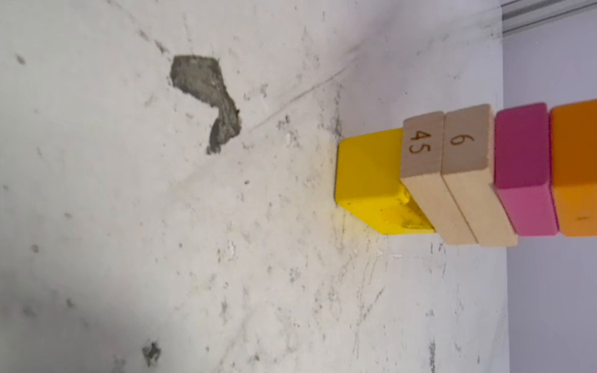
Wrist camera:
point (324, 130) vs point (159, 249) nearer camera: point (159, 249)
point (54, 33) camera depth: 8.6 centimeters
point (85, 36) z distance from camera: 9.3 centimeters
